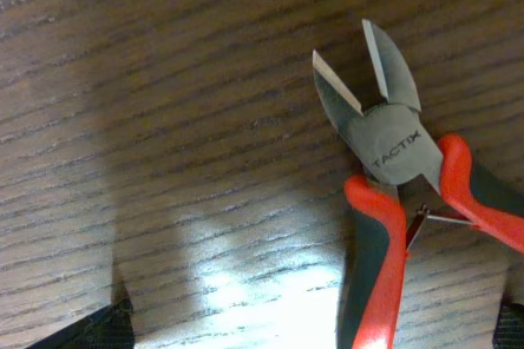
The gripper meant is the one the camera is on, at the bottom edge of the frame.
Q1. Which direction, left or right, aligns the end effector with the handle near (x=373, y=300)?
A1. right

Q2. Which direction along the image's vertical axis must the gripper shift to point at the handle near (x=373, y=300)?
A2. up

Q3. How close are the fingertips to the pliers near (x=382, y=132), distance-wise, in cm? A rough figure will do. Leave out the unit.
A3. 5

